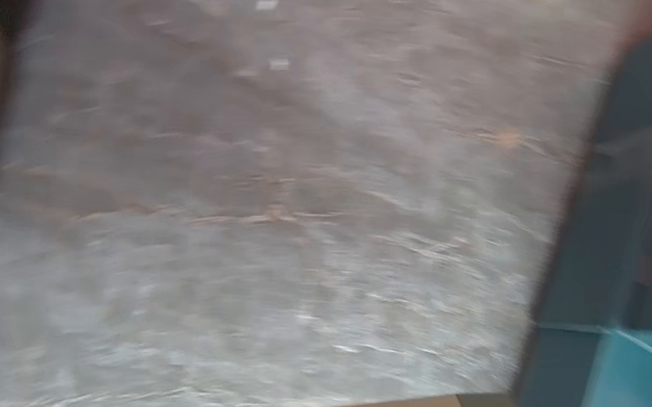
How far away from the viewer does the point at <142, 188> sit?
24.2 centimetres or so.
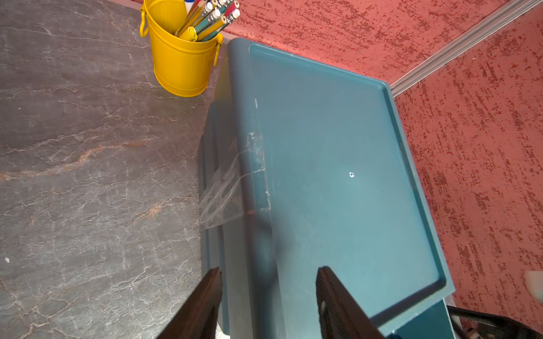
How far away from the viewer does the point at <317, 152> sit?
14.9 centimetres or so.
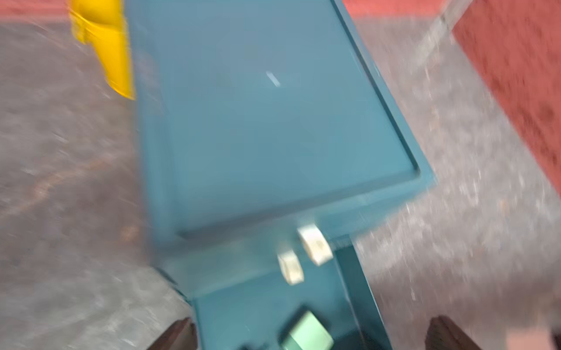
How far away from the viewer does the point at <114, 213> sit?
38.3 centimetres or so.
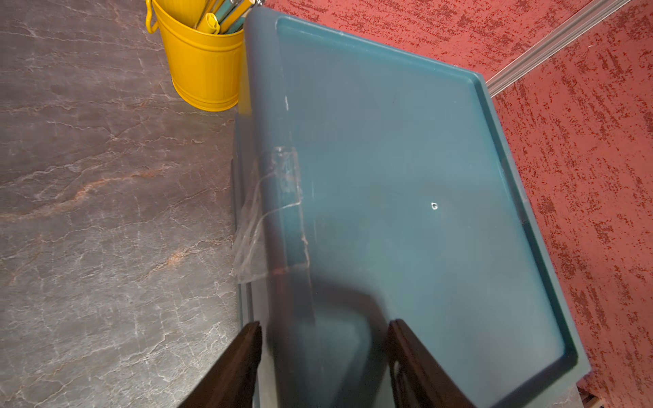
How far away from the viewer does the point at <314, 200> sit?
10.1 centimetres or so.
